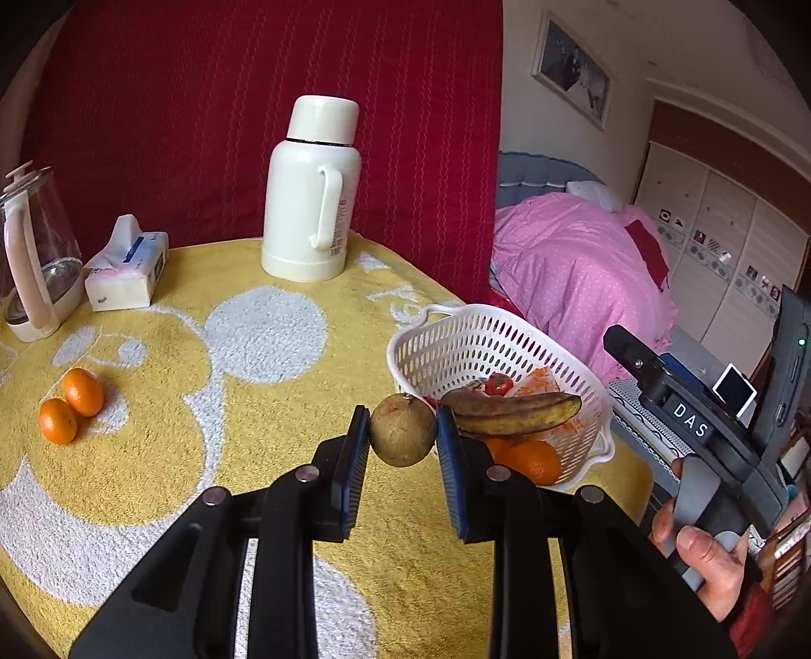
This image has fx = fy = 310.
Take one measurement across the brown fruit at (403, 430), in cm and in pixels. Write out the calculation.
Physical size: about 2.8 cm
Opposite edges: (403, 393), (403, 467)
Apparent size = 467 - 393 = 74 px
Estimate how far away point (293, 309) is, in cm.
33.5
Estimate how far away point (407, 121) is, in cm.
86.9
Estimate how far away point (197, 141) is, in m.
0.580
